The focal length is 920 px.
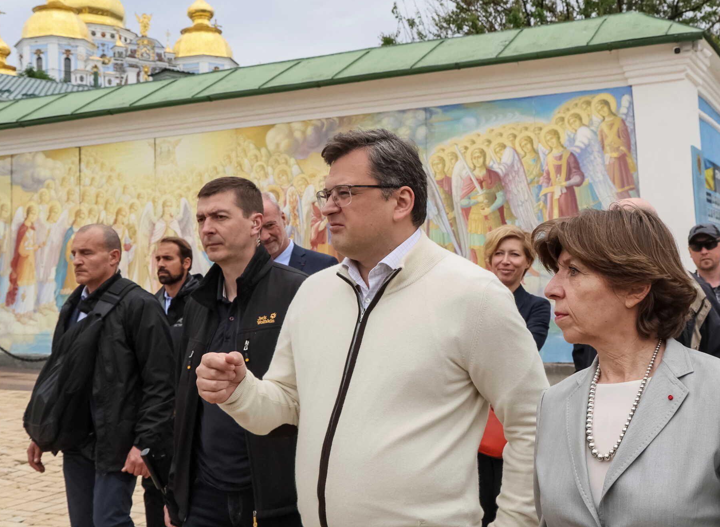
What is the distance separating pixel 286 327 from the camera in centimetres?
300

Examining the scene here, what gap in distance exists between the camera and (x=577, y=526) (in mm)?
1999

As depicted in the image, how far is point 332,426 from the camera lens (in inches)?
101

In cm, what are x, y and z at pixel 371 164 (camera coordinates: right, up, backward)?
(3, 30, -275)

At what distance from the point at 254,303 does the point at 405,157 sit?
1058 mm

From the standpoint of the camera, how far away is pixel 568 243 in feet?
7.10

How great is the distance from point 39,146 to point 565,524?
1617 centimetres

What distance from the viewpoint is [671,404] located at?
1.96 m

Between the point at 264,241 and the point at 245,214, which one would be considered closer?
the point at 245,214

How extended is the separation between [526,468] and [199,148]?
42.7 ft

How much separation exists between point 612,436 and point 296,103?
40.8ft

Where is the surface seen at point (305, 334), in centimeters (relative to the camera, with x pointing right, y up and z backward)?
(-16, -22, -282)

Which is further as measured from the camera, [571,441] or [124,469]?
[124,469]

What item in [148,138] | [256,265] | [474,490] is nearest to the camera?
[474,490]

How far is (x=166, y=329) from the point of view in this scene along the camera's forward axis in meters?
4.59

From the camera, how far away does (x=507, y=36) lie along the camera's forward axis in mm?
12936

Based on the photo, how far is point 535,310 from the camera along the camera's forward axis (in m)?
4.93

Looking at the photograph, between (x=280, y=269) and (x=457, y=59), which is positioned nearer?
(x=280, y=269)

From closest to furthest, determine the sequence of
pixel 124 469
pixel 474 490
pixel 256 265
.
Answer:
1. pixel 474 490
2. pixel 256 265
3. pixel 124 469

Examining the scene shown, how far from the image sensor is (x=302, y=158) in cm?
1400

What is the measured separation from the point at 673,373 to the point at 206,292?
2093 mm

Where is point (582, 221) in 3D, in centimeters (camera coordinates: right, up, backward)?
(53, 10, -218)

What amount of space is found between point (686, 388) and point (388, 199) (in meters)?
1.11
